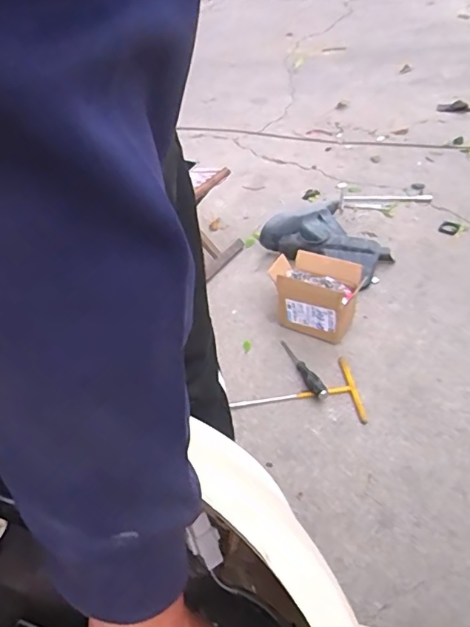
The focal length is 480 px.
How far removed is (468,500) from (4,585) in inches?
30.29

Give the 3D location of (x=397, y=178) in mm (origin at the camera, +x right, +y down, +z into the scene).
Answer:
(572, -476, 1699)

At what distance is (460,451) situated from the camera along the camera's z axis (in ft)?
3.058

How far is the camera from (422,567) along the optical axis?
793 millimetres

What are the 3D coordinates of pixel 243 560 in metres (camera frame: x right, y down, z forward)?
(0.008, 0.229, 0.445)

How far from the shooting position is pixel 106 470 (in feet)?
0.552

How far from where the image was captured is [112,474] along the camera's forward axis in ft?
0.557

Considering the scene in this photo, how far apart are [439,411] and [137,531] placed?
0.956 m

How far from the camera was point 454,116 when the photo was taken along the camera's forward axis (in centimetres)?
202.2

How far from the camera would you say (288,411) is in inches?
40.66

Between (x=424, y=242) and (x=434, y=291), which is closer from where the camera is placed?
(x=434, y=291)

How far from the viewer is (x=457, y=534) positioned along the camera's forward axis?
2.724 ft

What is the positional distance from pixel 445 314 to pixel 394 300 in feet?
0.423

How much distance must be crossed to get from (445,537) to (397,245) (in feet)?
2.781

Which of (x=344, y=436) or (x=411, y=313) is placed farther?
(x=411, y=313)

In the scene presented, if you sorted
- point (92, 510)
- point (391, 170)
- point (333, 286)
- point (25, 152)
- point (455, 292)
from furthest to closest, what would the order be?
point (391, 170) > point (455, 292) > point (333, 286) > point (92, 510) > point (25, 152)

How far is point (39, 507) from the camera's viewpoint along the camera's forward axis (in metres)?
0.185

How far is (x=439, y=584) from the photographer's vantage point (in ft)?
2.534

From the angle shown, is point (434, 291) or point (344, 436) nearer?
point (344, 436)

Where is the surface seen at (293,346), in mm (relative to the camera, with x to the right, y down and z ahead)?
(142, 79, 1166)

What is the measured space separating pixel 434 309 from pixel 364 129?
1128 millimetres

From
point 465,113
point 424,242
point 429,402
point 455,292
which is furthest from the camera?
point 465,113

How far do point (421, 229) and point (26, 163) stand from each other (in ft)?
5.014
